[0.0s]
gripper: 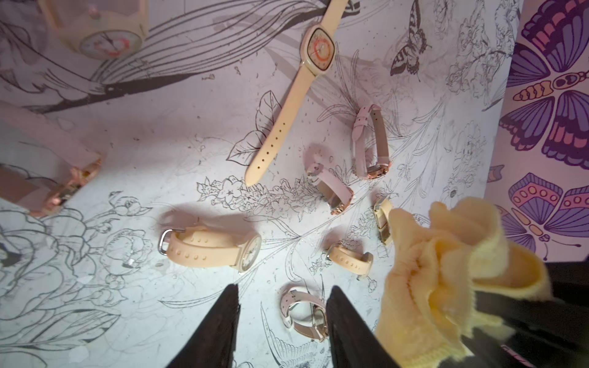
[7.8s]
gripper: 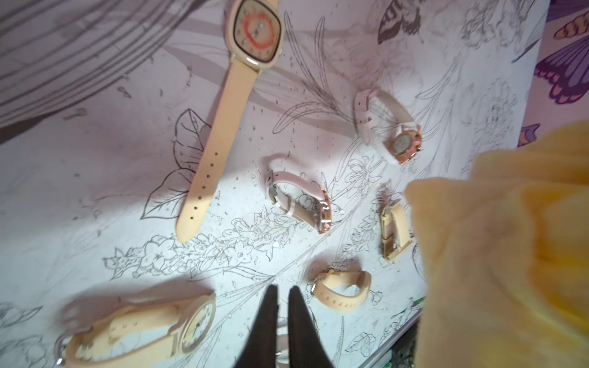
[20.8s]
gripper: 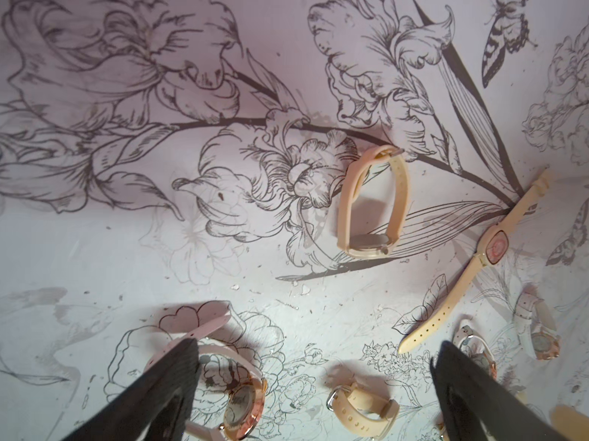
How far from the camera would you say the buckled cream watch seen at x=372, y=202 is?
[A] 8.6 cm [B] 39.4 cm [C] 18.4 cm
[C] 18.4 cm
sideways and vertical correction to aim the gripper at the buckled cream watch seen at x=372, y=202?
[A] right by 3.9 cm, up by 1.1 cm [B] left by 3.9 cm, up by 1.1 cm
[A] right by 3.9 cm, up by 1.1 cm
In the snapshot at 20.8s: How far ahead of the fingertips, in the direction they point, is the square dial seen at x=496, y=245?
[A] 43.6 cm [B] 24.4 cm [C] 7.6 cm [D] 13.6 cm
[D] 13.6 cm
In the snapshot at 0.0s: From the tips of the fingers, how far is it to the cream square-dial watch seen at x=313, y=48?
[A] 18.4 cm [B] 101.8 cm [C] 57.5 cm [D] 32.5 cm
[A] 18.4 cm
